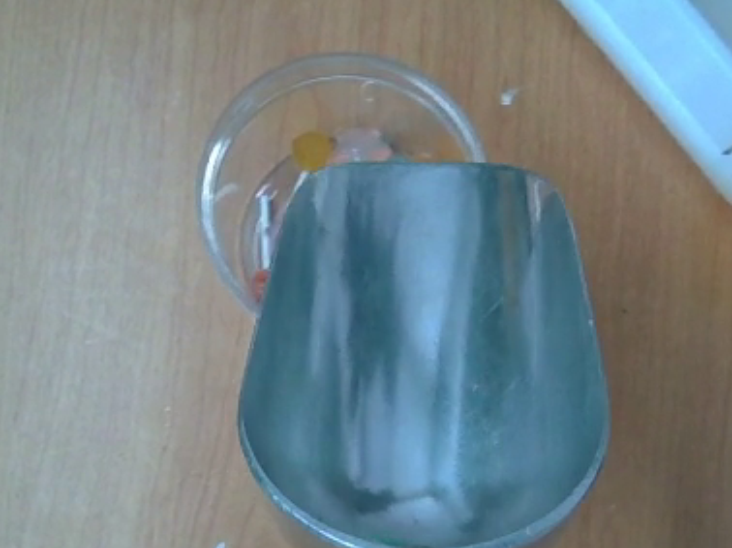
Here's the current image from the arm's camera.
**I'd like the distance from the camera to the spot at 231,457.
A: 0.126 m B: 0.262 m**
B

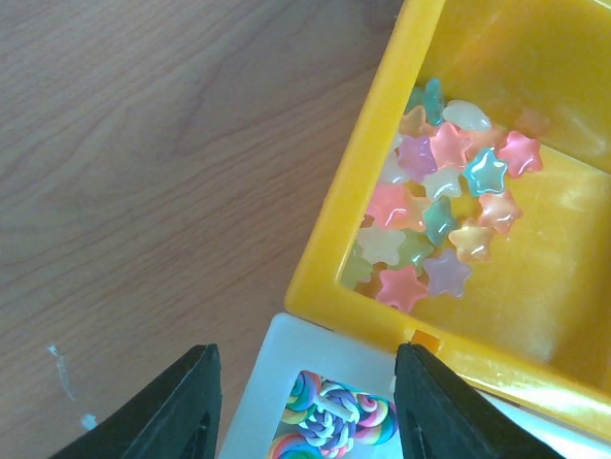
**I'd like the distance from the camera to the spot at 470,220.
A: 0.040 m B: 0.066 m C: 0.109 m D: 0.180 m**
D

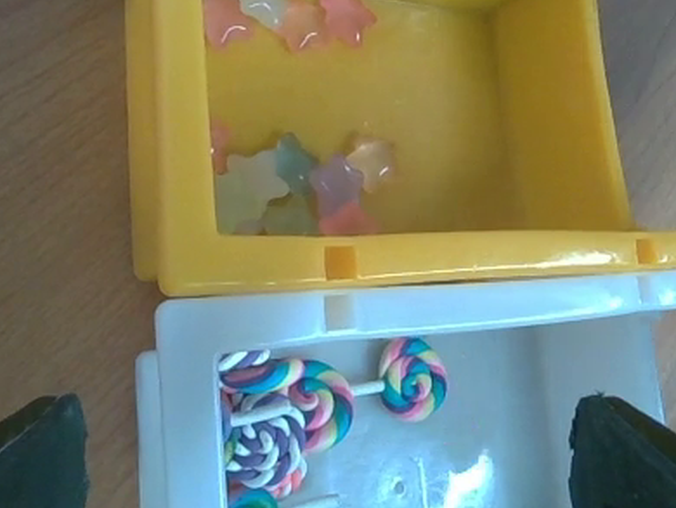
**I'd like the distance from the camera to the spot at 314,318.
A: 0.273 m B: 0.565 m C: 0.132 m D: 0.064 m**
C

